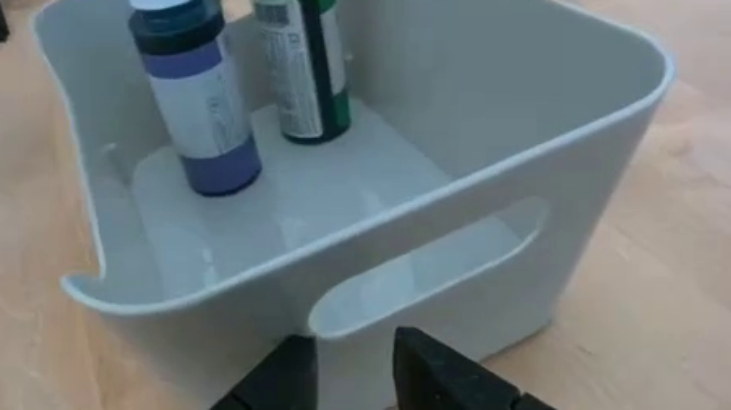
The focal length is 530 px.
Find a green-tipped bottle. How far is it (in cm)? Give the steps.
Position in the image: (308, 107)
Edge pixels: (268, 58), (339, 42)
Apparent size = sqrt((339 - 268)^2 + (58 - 42)^2) = 73 px
Physical size ≈ 3.0 cm
Distance from the camera = focal length * physical size / apparent size = 530 * 3.0 / 73 = 21.8 cm
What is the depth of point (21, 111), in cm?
33.3
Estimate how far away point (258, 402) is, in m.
0.07
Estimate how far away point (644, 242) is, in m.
0.18
